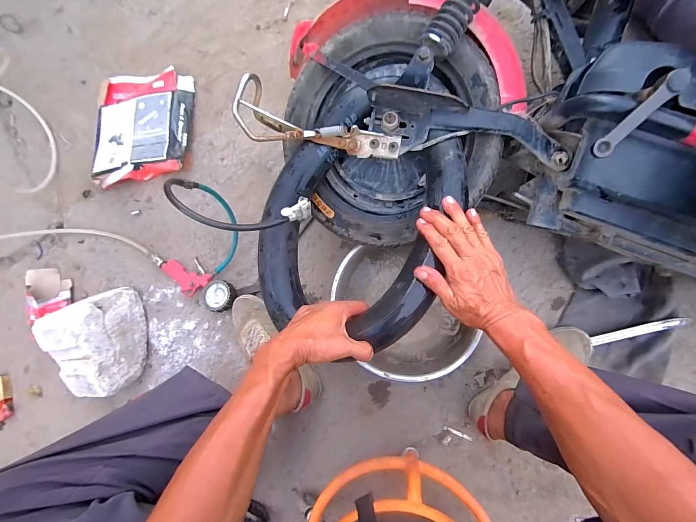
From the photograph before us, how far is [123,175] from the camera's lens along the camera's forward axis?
2.545 feet

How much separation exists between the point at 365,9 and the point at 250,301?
59.9 cm

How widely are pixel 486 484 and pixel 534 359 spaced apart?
44.7 cm

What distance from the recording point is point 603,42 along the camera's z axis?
46.5 centimetres

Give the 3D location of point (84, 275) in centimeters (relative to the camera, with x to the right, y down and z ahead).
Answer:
(-69.2, 3.9, 83.5)

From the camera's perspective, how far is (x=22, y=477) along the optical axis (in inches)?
11.87

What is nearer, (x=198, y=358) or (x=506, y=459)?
(x=506, y=459)

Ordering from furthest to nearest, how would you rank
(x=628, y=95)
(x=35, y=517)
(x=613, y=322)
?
(x=613, y=322) → (x=628, y=95) → (x=35, y=517)

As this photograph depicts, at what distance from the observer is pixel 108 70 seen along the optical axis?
855mm

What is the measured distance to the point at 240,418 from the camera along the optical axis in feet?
1.104

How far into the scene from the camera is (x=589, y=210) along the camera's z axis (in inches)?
17.77

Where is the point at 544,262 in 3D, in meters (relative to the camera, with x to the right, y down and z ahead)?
(0.403, 0.003, 0.651)

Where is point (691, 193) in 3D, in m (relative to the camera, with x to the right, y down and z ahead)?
(0.449, -0.088, 0.415)

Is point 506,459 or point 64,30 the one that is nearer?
point 506,459

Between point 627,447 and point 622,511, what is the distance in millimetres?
50

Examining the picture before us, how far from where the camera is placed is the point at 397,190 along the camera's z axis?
537 millimetres

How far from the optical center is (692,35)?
1.869 feet

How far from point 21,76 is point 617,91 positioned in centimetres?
134.7

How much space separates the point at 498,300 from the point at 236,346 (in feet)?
1.899

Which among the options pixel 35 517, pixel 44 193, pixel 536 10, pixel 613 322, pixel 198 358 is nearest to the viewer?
pixel 35 517

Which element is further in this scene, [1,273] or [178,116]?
[1,273]

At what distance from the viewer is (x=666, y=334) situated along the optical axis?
598mm

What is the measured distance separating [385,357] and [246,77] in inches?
20.93
